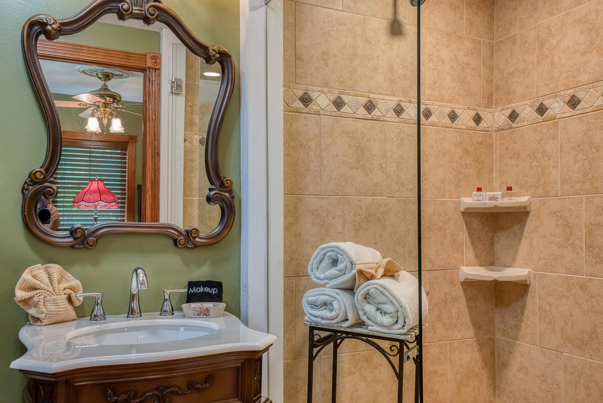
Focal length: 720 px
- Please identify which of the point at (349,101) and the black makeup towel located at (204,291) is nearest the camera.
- The point at (349,101) is in front.
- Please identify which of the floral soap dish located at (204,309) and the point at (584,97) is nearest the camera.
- The floral soap dish located at (204,309) is in front.
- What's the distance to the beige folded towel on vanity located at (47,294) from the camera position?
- Looks like 224.8 cm.
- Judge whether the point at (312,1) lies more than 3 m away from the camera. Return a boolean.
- false
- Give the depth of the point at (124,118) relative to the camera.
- Roughly 245.7 cm.
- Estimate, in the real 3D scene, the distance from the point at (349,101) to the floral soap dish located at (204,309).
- Around 87.4 cm.
